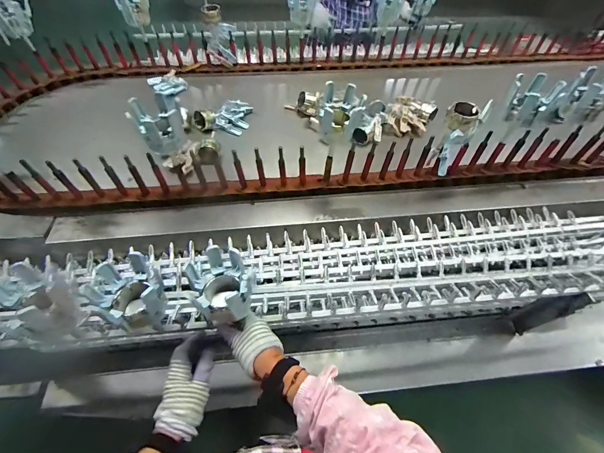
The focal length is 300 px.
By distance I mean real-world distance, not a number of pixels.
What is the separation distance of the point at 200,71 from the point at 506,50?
1.24 metres

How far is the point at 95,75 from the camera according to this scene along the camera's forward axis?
109.1cm

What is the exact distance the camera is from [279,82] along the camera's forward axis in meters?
1.23

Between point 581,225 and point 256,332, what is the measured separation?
2.822 feet

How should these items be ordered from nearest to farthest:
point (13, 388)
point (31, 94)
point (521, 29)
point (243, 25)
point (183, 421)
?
point (183, 421), point (13, 388), point (31, 94), point (521, 29), point (243, 25)

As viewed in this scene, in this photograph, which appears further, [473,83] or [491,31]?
[473,83]

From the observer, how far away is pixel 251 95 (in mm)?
1258

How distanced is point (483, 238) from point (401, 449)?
0.59 meters

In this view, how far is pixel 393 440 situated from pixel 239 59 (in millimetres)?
1255

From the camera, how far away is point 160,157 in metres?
0.89

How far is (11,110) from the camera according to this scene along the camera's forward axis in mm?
1010

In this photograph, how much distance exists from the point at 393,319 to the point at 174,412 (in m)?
0.49

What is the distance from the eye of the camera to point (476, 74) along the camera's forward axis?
50.67 inches

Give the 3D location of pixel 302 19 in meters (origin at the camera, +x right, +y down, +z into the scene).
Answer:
(0.003, -0.717, 1.030)

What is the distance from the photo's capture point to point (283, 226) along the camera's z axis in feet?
2.49

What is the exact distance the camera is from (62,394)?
68.0 cm

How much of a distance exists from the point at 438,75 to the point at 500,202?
30.26 inches

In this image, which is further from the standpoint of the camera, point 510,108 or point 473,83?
point 473,83

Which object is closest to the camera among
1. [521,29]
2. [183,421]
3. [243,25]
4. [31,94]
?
[183,421]

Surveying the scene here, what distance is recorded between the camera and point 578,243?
0.76 m

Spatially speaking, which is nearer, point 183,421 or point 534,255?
point 183,421

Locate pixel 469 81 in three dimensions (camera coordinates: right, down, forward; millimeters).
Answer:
(739, -638, 1307)

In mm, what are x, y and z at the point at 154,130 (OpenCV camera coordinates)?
(-281, -183, 565)
